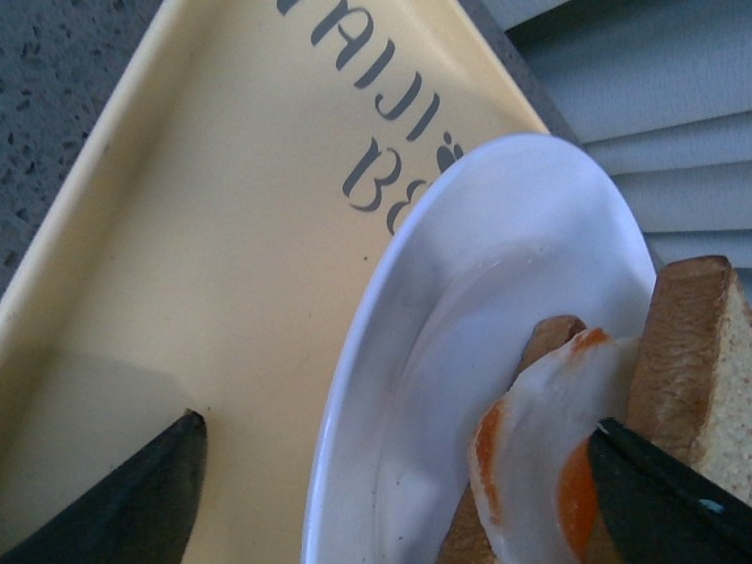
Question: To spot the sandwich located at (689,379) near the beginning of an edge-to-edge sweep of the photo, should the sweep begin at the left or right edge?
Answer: Right

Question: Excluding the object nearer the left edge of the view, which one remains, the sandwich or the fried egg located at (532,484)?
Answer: The sandwich

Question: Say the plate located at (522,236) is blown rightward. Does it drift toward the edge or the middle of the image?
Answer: The edge

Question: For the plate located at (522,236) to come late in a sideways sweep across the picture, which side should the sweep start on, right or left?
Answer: Left

